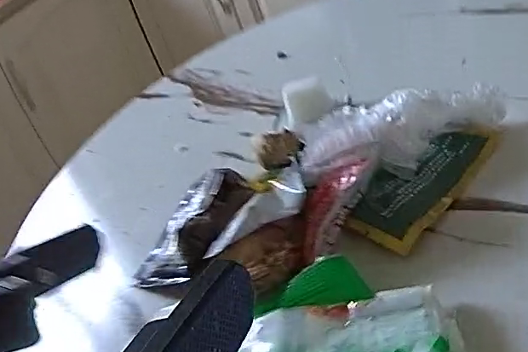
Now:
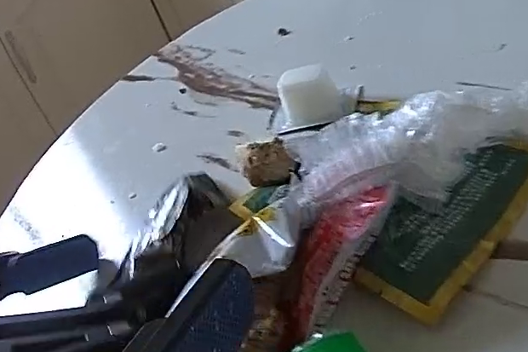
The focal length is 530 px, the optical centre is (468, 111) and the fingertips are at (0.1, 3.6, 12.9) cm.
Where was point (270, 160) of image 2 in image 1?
[280, 147]
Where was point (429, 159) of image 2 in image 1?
[403, 137]
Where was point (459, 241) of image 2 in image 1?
[425, 198]
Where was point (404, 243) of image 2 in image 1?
[384, 199]
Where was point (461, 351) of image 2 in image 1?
[426, 272]
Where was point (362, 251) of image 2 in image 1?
[352, 204]
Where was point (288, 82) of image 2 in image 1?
[290, 90]
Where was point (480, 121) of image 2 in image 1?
[442, 111]
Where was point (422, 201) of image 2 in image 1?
[398, 170]
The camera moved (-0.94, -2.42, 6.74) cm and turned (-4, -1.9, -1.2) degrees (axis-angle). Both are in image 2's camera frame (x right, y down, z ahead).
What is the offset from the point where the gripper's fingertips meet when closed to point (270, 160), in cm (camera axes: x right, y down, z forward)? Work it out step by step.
Match in image 1: (280, 147)
Lens distortion: noticeable, but triangulation still works here
Without the rotation = (280, 147) rotated by (4, 1.9, 1.2) degrees = (300, 106)
Shift in y = 106 - 160 = -54 px
Pixels from centre = 106 - 111 = -5 px
Depth = (focal length * move down - pixels from centre * move ahead) / shift = (530 * (-2.42) - (-5) * 6.74) / (-54) = (-1282.6 - (-33.7)) / (-54) = -1248.9 / (-54) = 23.1 cm
Right of the camera ≈ -9.1 cm
Down from the camera ≈ 2.3 cm
From the fingertips = (right, down, depth) - fingertips = (-9.1, 2.3, 23.1) - (0.1, 3.6, 12.9) = (-9.2, -1.3, 10.2) cm
Between the fingers? no
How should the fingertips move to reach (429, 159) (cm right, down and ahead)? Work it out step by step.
Match in image 1: (403, 137)
Lens distortion: small
Without the rotation = (403, 137) rotated by (4, 1.9, 1.2) degrees = (421, 99)
Shift in y = 99 - 159 = -60 px
Pixels from centre = 99 - 111 = -12 px
Depth = (focal length * move down - pixels from centre * move ahead) / shift = (530 * (-2.42) - (-12) * 6.74) / (-60) = (-1282.6 - (-80.88)) / (-60) = -1201.72 / (-60) = 20.0 cm
Right of the camera = (x - centre x) * depth / focal length = (429 - 468) * 20.0 / 530 = -1.5 cm
Down from the camera = (y - centre y) * depth / focal length = (159 - 111) * 20.0 / 530 = 1.8 cm
From the fingertips = (right, down, depth) - fingertips = (-1.5, 1.8, 20.0) - (0.1, 3.6, 12.9) = (-1.6, -1.8, 7.1) cm
Between the fingers? no
